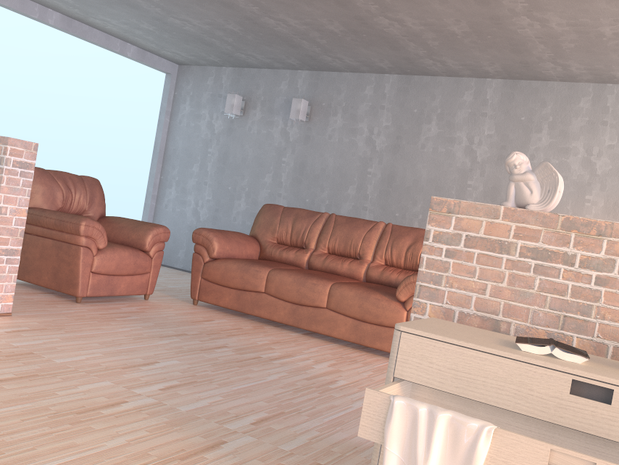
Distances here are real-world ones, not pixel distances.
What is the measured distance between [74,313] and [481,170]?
3801 millimetres

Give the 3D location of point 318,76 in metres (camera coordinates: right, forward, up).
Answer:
(0.10, 6.97, 1.69)

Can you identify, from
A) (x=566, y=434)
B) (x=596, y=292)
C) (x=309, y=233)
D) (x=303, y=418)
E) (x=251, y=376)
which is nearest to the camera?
(x=566, y=434)

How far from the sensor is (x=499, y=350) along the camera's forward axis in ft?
6.08

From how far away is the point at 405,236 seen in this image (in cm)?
533

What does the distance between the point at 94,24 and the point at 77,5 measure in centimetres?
62

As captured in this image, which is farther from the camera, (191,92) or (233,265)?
(191,92)

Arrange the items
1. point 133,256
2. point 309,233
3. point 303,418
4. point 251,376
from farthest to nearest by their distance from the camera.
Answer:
point 309,233 → point 133,256 → point 251,376 → point 303,418

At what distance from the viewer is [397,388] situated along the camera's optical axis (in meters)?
2.01

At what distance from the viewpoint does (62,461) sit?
80.6 inches

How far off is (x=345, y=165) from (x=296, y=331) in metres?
2.33

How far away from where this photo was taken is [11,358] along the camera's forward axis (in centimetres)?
304

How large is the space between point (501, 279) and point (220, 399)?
1418mm

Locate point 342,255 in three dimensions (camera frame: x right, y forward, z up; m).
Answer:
(0.29, 5.56, -0.20)

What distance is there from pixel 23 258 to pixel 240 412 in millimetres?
2823

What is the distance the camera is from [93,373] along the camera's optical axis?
3036mm

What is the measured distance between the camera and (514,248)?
229cm

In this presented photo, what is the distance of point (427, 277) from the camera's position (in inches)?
96.2

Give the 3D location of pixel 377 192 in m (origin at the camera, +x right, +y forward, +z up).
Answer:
(0.70, 6.54, 0.41)

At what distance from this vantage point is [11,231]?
3.82 metres

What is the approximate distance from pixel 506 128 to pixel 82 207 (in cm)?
382

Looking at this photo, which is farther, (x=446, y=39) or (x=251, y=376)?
(x=446, y=39)
